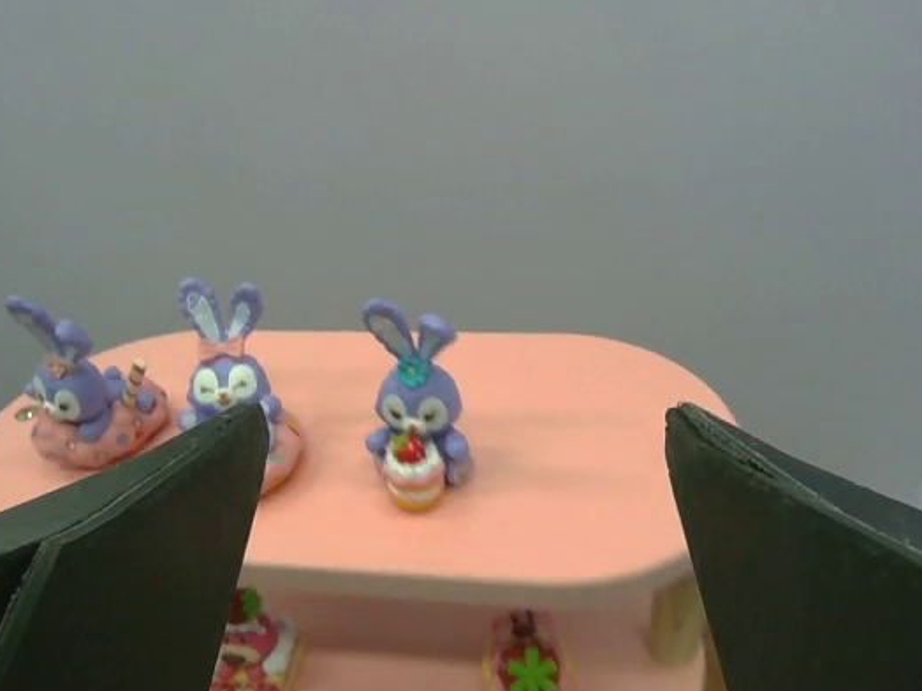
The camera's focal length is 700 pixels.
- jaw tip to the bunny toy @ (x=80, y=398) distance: 24.9 centimeters
